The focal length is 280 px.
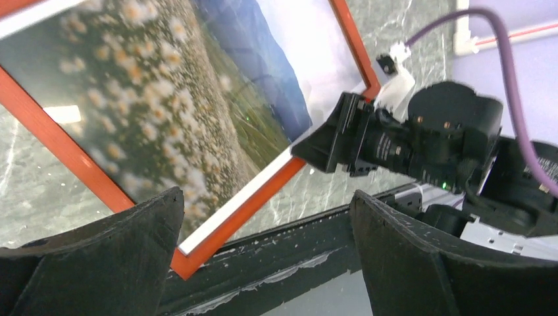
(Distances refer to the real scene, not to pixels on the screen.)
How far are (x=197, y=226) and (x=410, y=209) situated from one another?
429 mm

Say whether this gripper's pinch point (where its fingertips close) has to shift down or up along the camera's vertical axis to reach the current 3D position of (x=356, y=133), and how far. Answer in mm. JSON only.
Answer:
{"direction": "up", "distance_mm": 48}

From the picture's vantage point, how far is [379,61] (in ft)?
1.127

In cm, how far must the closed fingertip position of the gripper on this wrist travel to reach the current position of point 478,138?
18.9

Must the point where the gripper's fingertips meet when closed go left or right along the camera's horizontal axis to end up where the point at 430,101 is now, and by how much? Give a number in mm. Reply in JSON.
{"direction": "right", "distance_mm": 140}

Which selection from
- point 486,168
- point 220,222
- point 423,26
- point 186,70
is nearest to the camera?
point 486,168

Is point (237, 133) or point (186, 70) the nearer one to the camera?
point (186, 70)

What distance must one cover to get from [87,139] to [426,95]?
0.340m

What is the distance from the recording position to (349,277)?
20.58 inches

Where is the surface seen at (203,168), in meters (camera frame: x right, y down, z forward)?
(-0.096, 0.012, 0.367)

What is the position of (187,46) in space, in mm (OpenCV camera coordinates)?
(-109, -137, 342)

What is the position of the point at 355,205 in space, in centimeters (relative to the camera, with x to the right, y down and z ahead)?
(3.8, 2.2, 14.1)

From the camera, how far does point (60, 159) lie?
28.7 cm

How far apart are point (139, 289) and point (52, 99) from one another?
0.890ft

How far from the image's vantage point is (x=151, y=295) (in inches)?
4.36

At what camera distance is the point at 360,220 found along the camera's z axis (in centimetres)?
13.2

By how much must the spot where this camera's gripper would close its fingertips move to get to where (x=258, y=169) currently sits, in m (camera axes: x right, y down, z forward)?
(-0.021, -0.004, 0.258)

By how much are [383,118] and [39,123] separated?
360 millimetres

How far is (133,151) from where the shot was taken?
32.1cm

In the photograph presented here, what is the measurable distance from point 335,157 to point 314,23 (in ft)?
0.740

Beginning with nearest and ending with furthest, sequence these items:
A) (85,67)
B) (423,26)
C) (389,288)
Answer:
(389,288), (85,67), (423,26)

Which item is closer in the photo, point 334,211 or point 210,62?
point 210,62

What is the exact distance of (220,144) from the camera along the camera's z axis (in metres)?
0.374

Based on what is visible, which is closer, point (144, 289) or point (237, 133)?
point (144, 289)

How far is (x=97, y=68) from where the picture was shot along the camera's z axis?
29.7 centimetres

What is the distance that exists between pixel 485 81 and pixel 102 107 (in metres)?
0.740

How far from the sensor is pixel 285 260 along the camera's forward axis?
0.447 m
